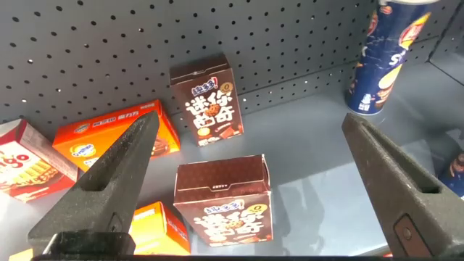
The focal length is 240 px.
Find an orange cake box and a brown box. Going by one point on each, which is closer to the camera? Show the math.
Orange cake box: at (158, 233), depth: about 25.2 cm
Brown box: at (222, 187), depth: about 21.7 cm
Compare the depths: 21.7 < 25.2
Closer: brown box
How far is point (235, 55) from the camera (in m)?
0.384
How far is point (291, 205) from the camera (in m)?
0.356
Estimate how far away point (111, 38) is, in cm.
31.3
